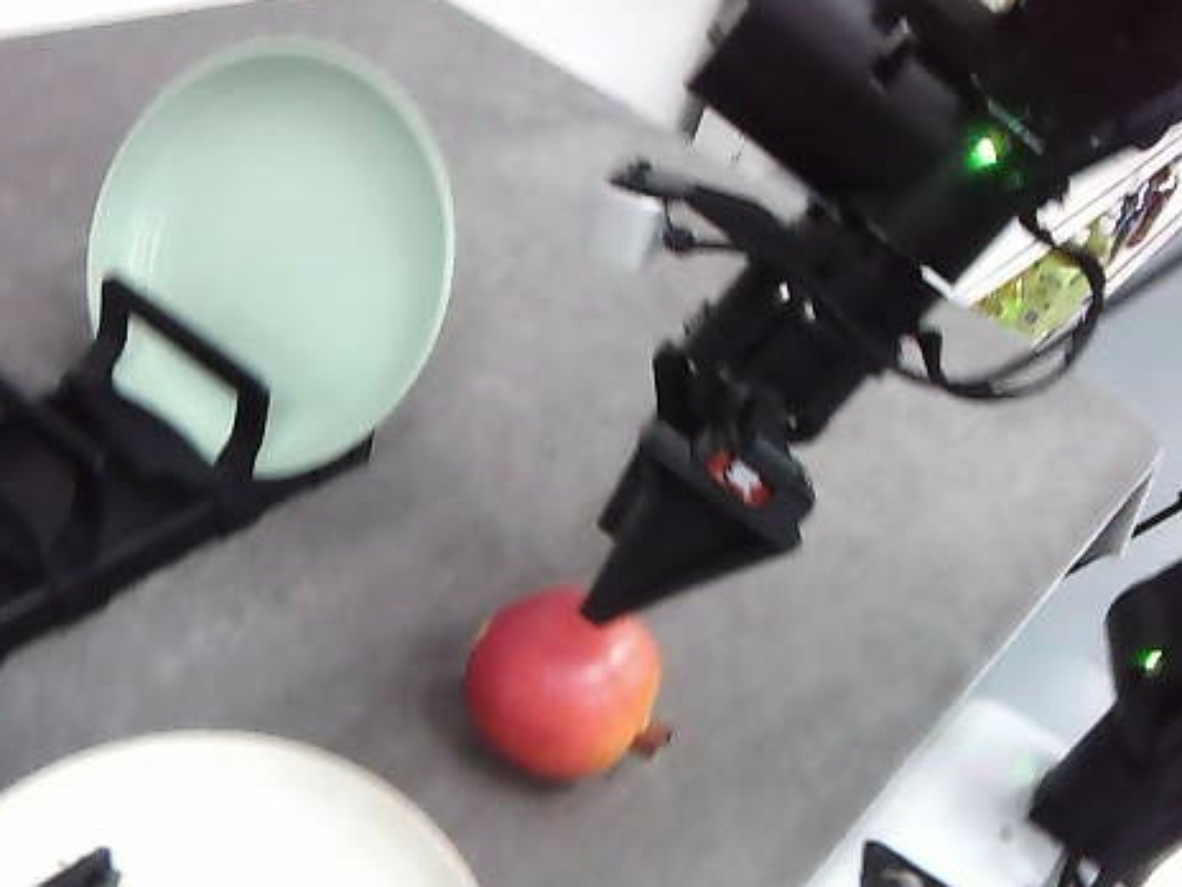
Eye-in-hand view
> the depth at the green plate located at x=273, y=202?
About 57.2 cm.
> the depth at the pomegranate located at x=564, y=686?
About 46.3 cm.
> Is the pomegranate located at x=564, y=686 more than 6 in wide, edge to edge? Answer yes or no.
No.
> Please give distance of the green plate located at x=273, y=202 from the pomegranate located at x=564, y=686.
About 29.0 cm.
